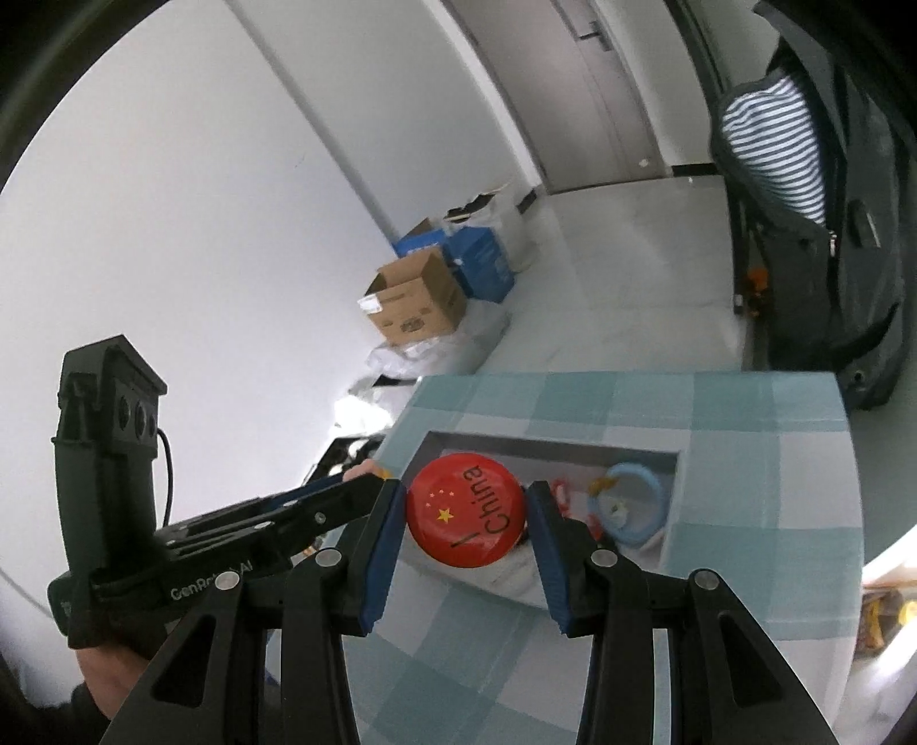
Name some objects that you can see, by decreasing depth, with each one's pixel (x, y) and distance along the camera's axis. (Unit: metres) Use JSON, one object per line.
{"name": "white plastic bag", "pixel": [501, 215], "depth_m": 1.292}
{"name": "blue box", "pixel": [475, 256], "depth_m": 1.190}
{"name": "blue box", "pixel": [424, 235], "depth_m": 1.134}
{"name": "white plastic bag", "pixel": [484, 324], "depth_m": 1.121}
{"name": "white plastic bag", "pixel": [367, 408], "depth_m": 1.042}
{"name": "brown cardboard box", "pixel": [415, 297], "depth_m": 1.004}
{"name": "light blue ring", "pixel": [623, 536], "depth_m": 0.198}

